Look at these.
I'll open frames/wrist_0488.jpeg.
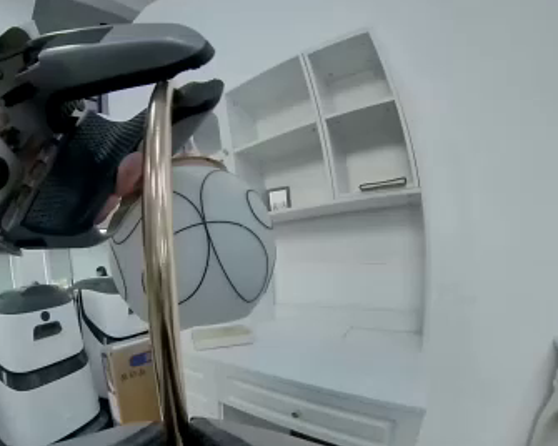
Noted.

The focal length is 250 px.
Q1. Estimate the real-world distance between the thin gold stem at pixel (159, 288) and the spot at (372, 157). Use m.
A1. 1.205

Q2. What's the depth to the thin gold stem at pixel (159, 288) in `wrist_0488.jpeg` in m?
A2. 0.076

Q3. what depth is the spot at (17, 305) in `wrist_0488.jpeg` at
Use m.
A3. 0.679

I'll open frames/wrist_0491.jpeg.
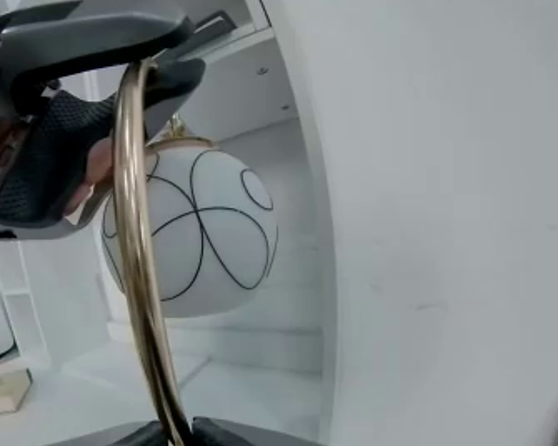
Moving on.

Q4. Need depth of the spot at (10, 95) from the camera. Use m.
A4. 0.081

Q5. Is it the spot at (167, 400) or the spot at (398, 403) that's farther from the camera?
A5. spot at (398, 403)

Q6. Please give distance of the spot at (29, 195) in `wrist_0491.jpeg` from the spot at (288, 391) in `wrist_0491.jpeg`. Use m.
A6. 0.486

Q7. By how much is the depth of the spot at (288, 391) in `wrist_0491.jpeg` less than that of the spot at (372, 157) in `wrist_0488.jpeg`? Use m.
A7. 0.745

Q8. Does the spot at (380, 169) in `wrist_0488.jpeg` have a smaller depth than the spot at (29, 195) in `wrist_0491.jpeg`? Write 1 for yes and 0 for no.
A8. 0

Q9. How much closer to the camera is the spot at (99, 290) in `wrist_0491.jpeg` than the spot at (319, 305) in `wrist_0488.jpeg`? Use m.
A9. 0.551

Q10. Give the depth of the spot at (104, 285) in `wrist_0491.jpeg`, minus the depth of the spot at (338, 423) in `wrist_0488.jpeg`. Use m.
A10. 0.123

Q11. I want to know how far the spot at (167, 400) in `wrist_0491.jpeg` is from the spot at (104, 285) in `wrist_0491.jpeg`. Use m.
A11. 0.789

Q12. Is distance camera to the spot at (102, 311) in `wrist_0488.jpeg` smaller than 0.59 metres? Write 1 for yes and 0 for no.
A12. 0

